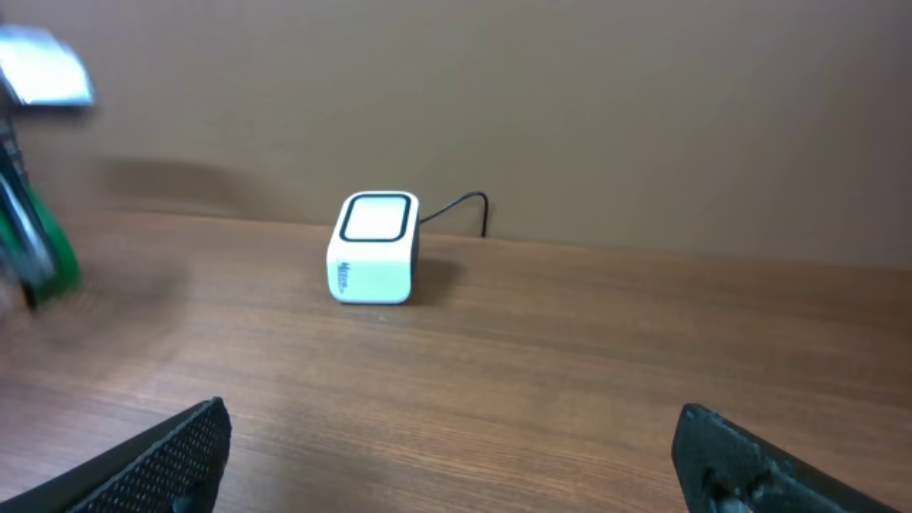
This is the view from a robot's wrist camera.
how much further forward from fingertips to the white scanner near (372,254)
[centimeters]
36.1
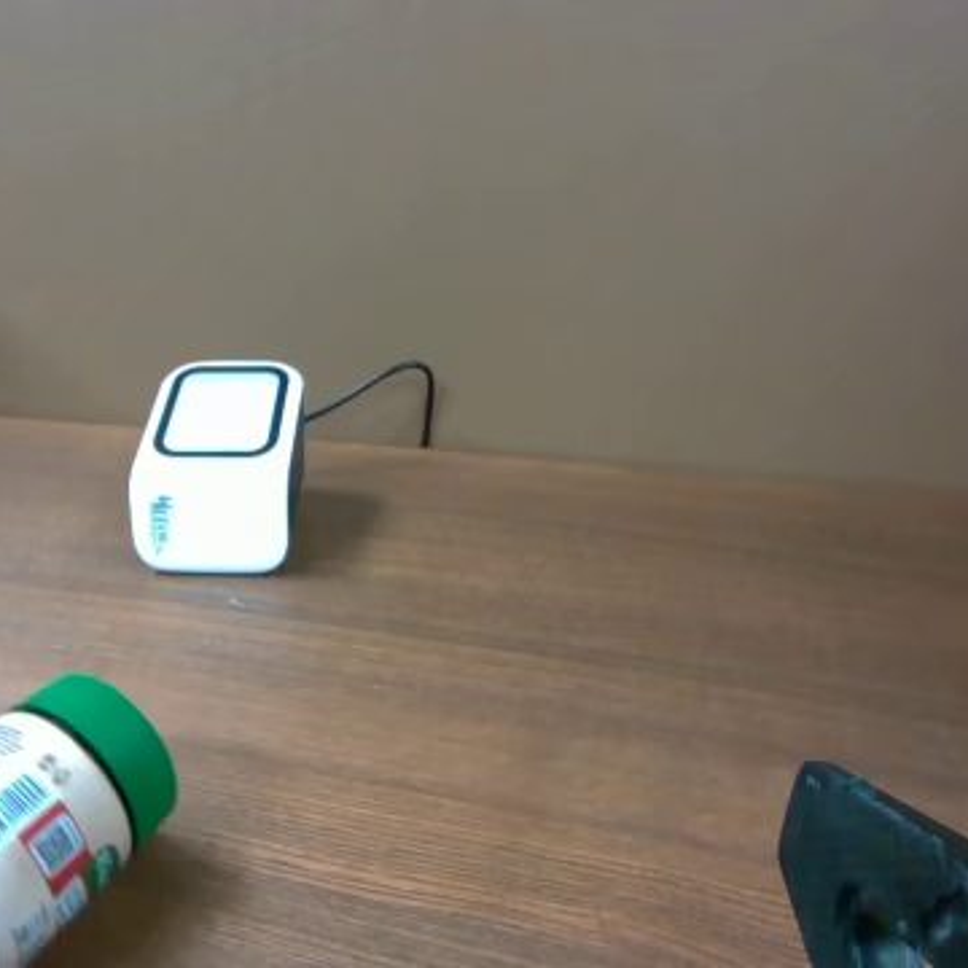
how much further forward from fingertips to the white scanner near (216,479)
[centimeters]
36.1
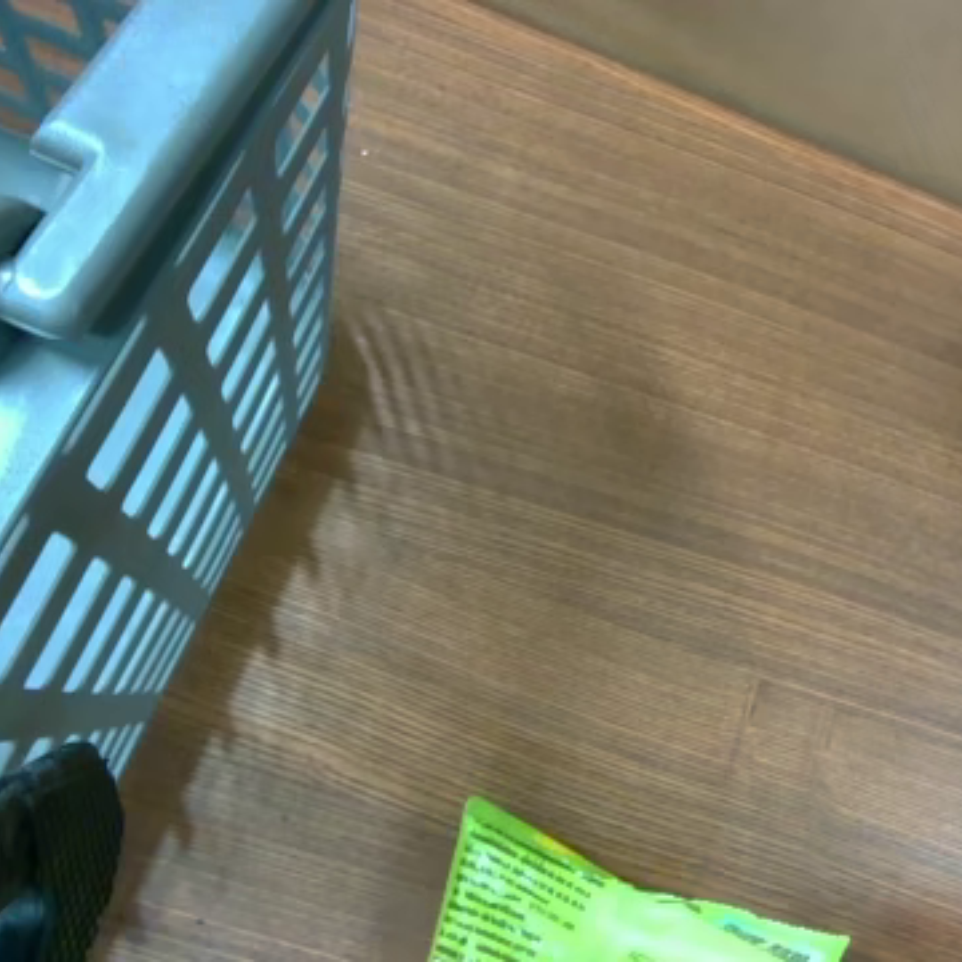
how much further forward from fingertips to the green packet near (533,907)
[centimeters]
14.1
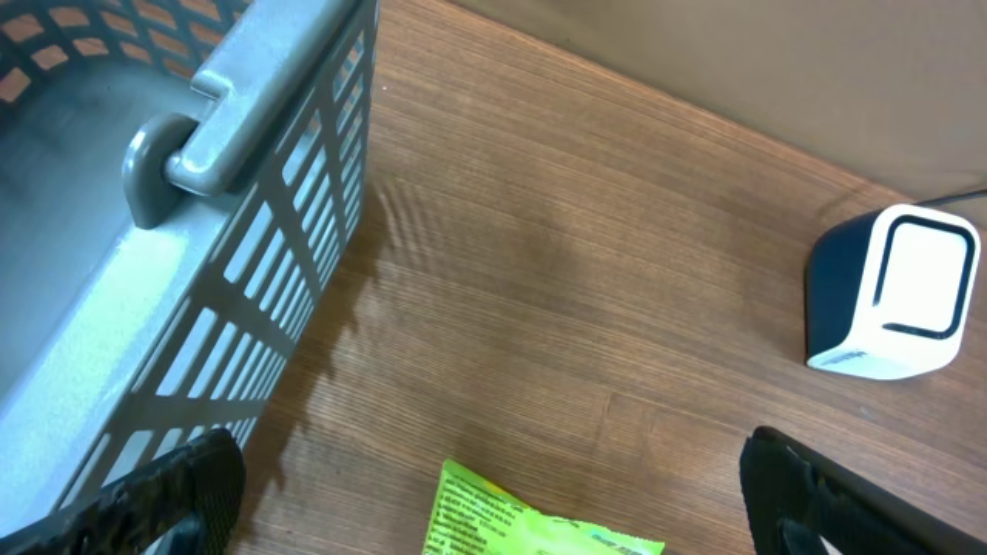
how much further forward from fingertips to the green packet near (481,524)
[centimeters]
14.1
